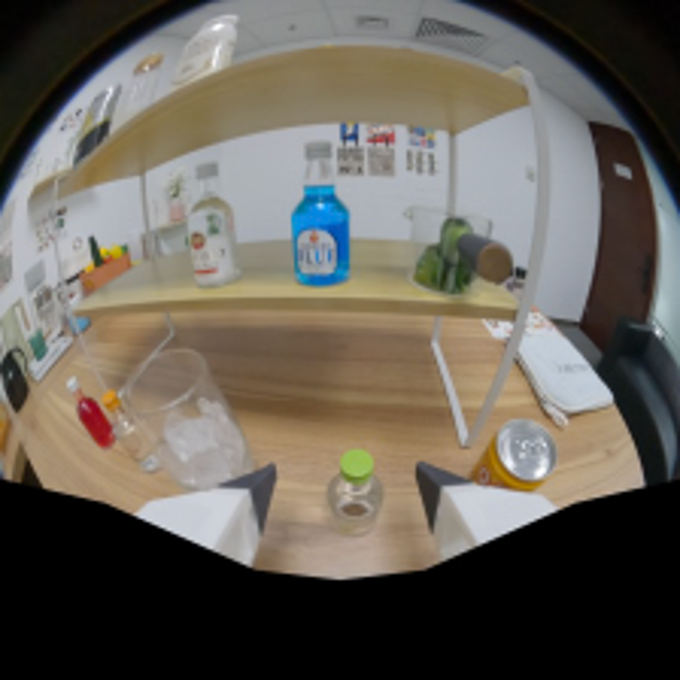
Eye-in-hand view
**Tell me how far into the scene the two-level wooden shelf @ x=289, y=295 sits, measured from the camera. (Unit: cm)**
16.6

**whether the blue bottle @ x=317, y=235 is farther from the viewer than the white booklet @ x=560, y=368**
No

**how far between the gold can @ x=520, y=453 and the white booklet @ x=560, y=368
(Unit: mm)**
291

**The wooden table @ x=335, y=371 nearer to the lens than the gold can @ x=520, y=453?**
No

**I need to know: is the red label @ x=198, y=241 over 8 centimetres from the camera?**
Yes

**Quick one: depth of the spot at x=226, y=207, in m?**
0.164

